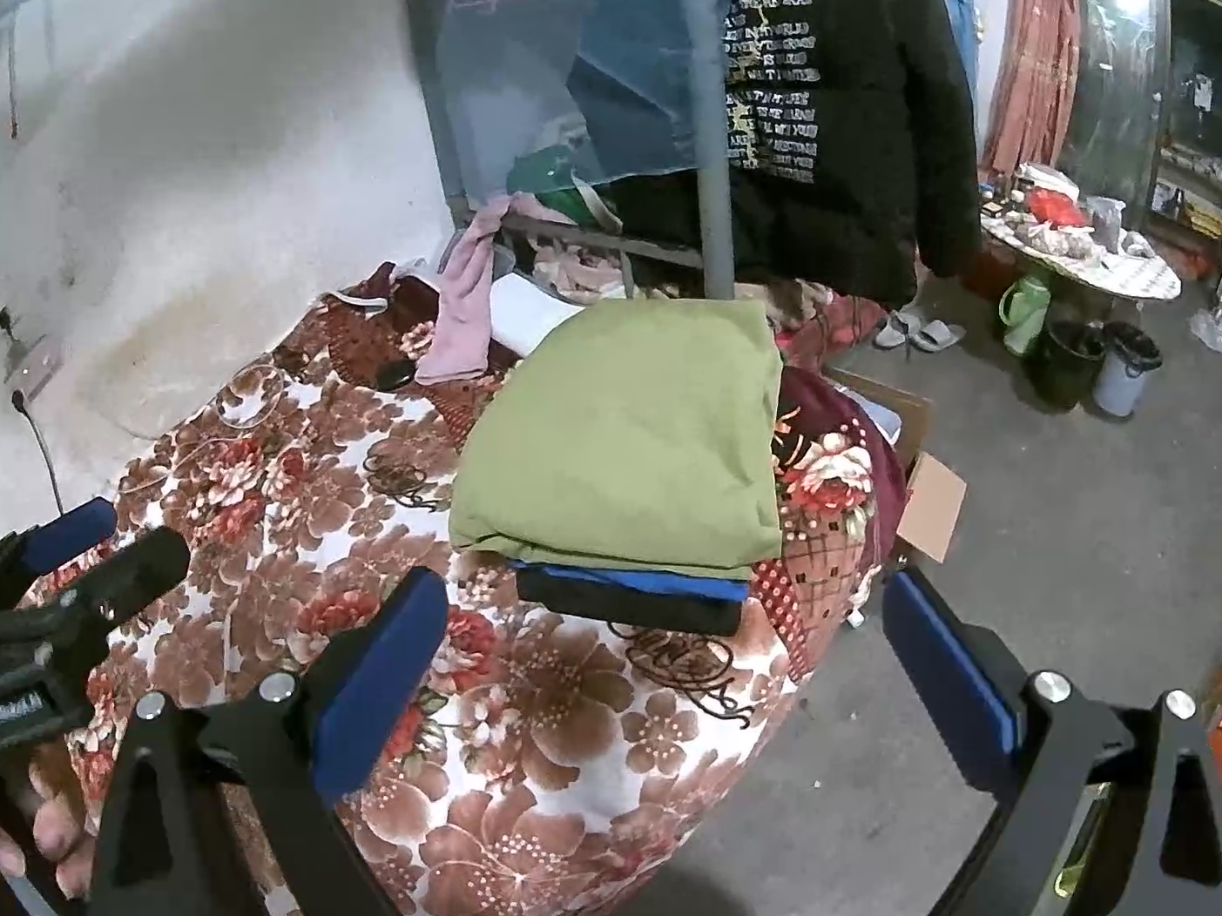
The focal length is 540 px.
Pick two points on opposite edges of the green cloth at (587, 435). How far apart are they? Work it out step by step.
True span ≈ 30.9 cm
Endpoints: (471, 432), (771, 441)
Span in pixels = √((771 − 471)² + (441 − 432)²) = 300 px
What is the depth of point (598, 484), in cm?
47.2
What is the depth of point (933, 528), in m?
1.10
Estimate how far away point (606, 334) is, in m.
0.61
